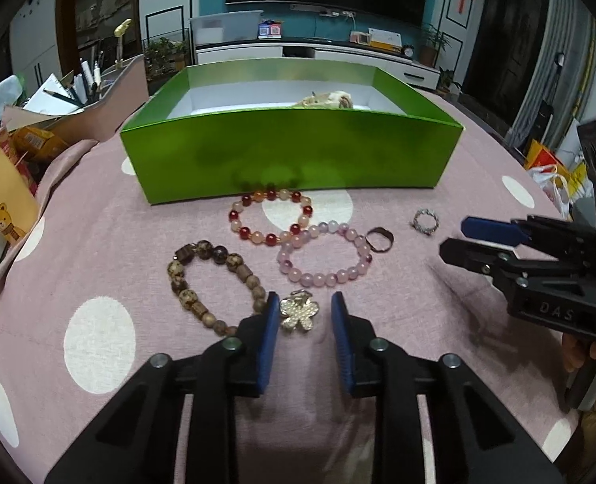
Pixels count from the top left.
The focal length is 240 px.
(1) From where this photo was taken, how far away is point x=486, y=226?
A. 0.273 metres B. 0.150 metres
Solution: B.
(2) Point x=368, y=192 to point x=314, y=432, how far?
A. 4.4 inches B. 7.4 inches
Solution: B.
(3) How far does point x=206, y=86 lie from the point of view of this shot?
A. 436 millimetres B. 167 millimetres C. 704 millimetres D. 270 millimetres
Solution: D.
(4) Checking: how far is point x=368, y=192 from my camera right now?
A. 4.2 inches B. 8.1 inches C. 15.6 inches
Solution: B.
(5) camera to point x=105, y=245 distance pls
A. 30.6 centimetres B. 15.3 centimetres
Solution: B.
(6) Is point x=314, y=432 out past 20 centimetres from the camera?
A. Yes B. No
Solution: B.
